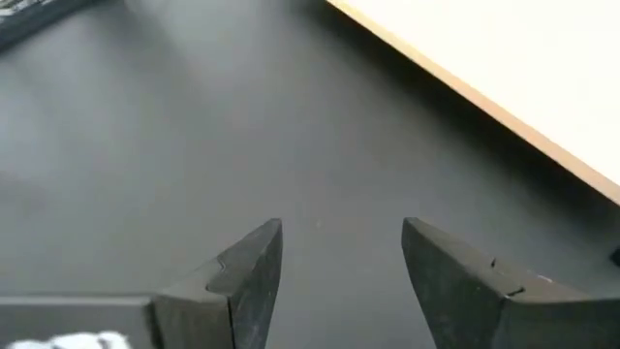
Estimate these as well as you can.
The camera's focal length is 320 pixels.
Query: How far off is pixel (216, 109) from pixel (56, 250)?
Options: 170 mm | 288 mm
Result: 170 mm
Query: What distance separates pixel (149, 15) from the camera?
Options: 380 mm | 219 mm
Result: 380 mm
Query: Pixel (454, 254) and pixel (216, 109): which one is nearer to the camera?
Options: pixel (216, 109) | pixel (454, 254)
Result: pixel (454, 254)
